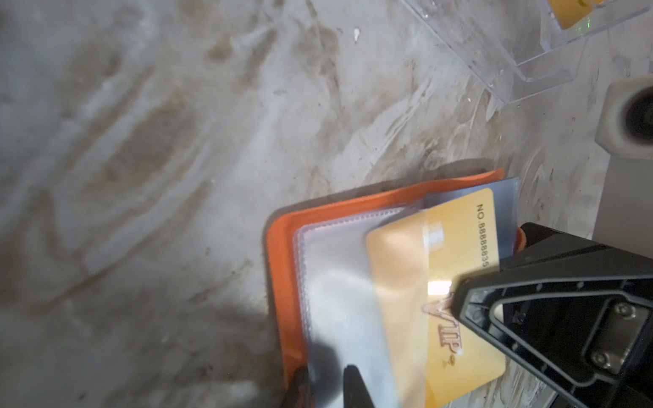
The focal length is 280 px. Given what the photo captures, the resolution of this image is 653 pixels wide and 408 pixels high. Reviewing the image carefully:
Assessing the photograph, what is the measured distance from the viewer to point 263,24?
8.1 cm

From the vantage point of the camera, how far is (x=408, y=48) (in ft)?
0.381

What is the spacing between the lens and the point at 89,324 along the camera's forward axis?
0.061 m

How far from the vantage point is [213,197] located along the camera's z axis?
0.075 meters

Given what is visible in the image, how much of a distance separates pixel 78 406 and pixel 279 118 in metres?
0.081

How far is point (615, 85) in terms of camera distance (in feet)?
0.419

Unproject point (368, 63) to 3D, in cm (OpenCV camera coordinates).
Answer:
(1.5, -4.6, 10.4)

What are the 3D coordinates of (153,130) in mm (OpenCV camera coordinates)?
(-40, -15, 66)

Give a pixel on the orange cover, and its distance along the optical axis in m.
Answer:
[276,265], 0.085 m

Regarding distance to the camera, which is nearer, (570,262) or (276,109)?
(276,109)

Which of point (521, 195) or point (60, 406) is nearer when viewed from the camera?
point (60, 406)

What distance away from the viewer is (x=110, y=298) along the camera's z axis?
63mm

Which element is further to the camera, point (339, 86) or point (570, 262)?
point (570, 262)

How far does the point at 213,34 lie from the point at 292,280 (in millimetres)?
65

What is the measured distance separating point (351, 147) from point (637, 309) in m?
0.126

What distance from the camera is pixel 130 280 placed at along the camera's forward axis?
6.5 centimetres

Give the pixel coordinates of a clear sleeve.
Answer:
[338,291]

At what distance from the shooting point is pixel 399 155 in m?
0.118

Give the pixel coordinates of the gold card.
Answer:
[422, 273]
